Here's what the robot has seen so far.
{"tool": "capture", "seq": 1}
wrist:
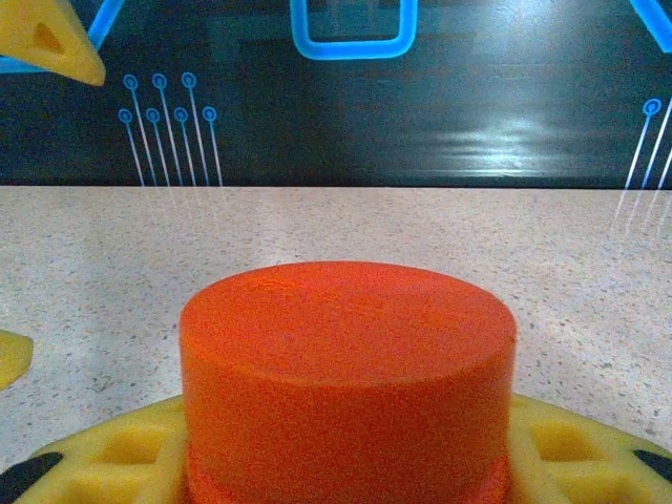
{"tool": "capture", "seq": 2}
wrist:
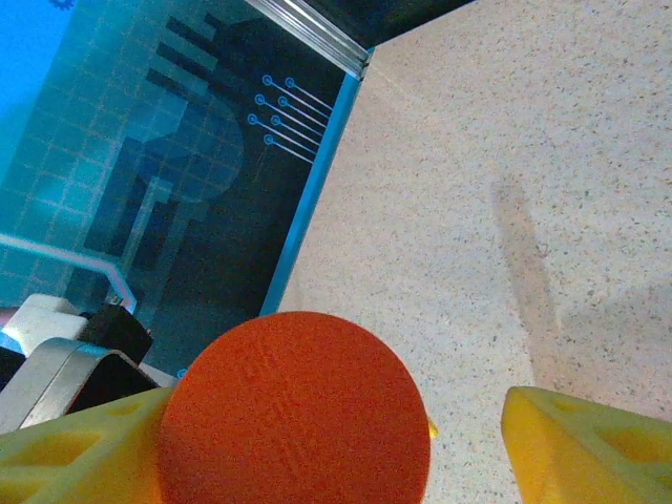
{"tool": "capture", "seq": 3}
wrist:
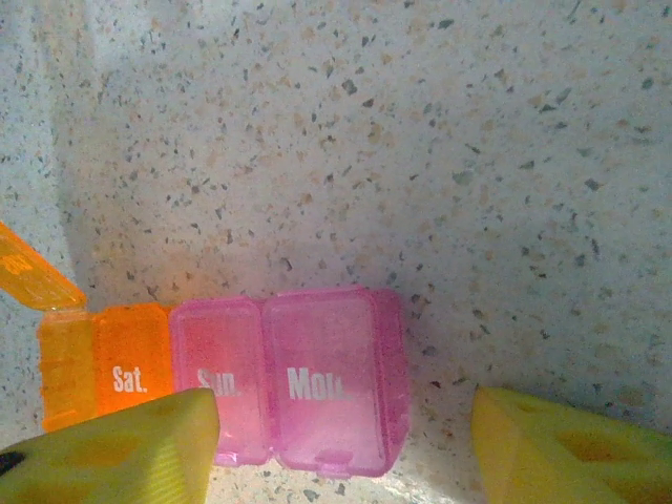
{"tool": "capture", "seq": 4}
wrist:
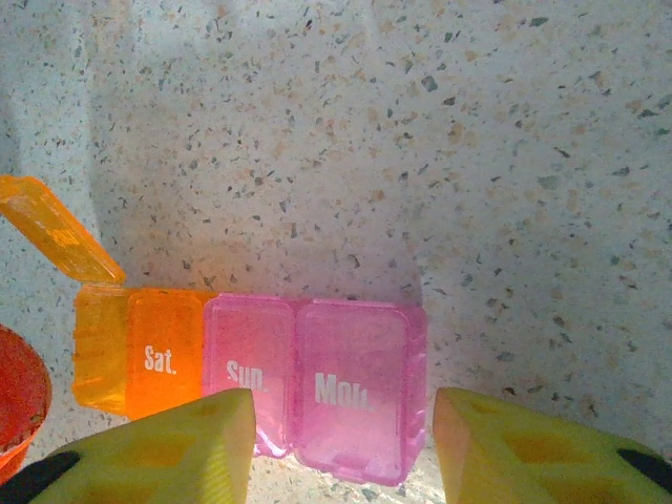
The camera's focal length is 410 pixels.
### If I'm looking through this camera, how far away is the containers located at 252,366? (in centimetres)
10.3

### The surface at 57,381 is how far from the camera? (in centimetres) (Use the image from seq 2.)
10.7

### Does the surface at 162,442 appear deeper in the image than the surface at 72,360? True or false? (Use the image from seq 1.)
False.

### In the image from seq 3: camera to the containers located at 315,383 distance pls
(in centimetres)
9.4

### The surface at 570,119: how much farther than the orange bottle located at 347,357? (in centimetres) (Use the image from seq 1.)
41.0

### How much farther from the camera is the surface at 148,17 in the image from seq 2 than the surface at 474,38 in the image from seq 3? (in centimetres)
50.1

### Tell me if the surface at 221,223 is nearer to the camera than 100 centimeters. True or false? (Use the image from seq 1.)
True.

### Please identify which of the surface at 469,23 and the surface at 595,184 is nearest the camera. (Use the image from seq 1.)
surface at 469,23

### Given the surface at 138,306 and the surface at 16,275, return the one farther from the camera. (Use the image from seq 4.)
surface at 16,275

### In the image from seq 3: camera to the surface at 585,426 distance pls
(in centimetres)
7.1

